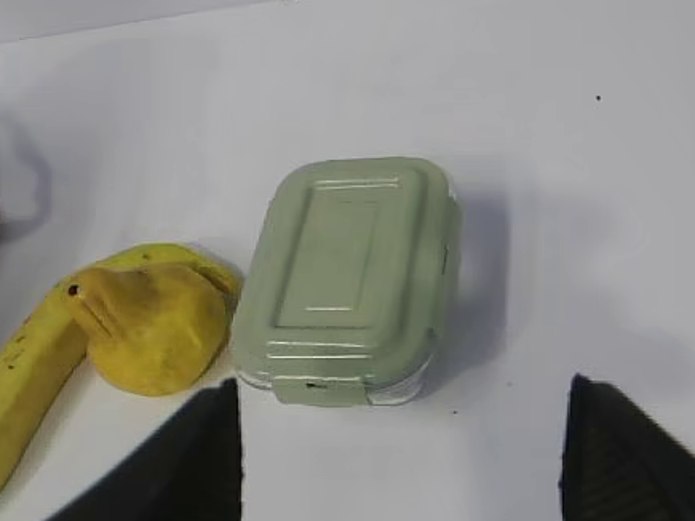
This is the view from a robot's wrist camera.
Question: How far from the lunch box near (x=345, y=277) is the pear near (x=154, y=328) (inches)? Round it. Tell me briefly.
Answer: My estimate is 4 in.

Question: How far from the point at (x=583, y=99) is the banana near (x=11, y=395) (inches)? Round it. Tell me briefly.
Answer: My estimate is 15 in.

Question: How far from the point at (x=72, y=425) is the point at (x=138, y=238) (inches)? Round it. Tell me briefly.
Answer: My estimate is 5 in.

Question: How far from the point at (x=58, y=274) is the point at (x=127, y=465) (inches)? Round it. Tell me briefly.
Answer: My estimate is 19 in.

Question: How far from the point at (x=123, y=336) is the point at (x=547, y=285) (inches)? Round it. Tell me briefly.
Answer: My estimate is 9 in.

Question: What's the camera's distance to the banana near (x=11, y=395) (inches)? Round it. Tell me briefly.
Answer: Its depth is about 17 in.

